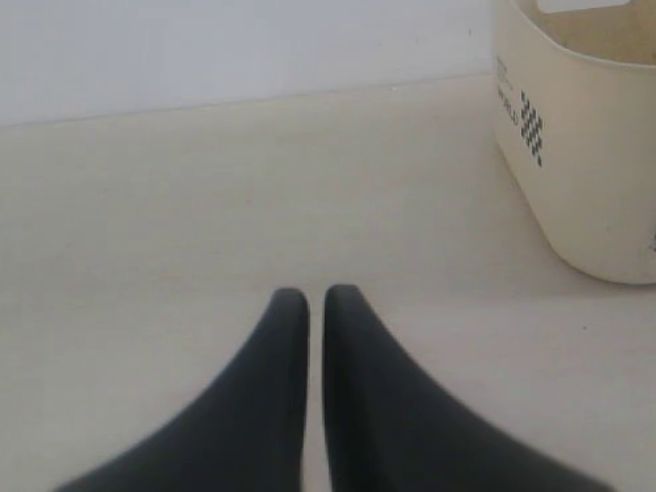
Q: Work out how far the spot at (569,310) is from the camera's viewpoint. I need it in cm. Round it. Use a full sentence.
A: Along the camera's viewing axis, the spot at (569,310) is 39 centimetres out.
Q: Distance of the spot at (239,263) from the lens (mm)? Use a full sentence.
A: The spot at (239,263) lies at roughly 460 millimetres from the camera.
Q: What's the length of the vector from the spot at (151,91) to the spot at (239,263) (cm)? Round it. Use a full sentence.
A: The estimated distance from the spot at (239,263) to the spot at (151,91) is 30 centimetres.
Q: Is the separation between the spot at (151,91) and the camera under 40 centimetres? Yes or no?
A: No.
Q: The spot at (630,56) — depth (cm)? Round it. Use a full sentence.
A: Seen from the camera, the spot at (630,56) lies at a depth of 55 centimetres.
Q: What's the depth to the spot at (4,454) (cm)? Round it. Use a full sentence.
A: From the viewpoint of this photo, the spot at (4,454) is 36 centimetres away.
